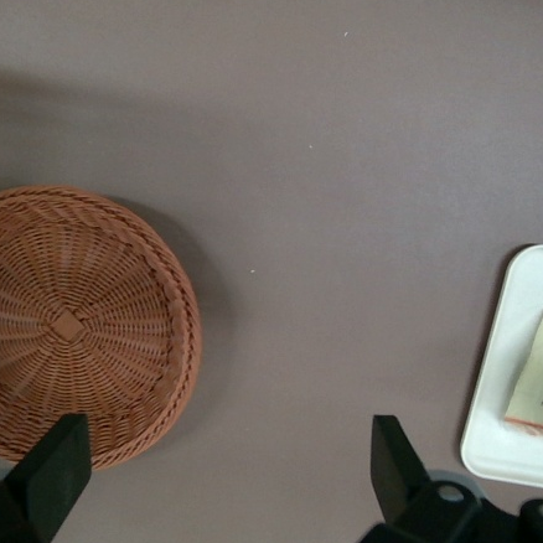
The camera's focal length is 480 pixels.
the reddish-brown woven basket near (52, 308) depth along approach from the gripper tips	339 millimeters
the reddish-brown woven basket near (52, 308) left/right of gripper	left
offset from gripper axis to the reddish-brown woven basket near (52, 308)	215 millimeters to the left, 46 millimeters down
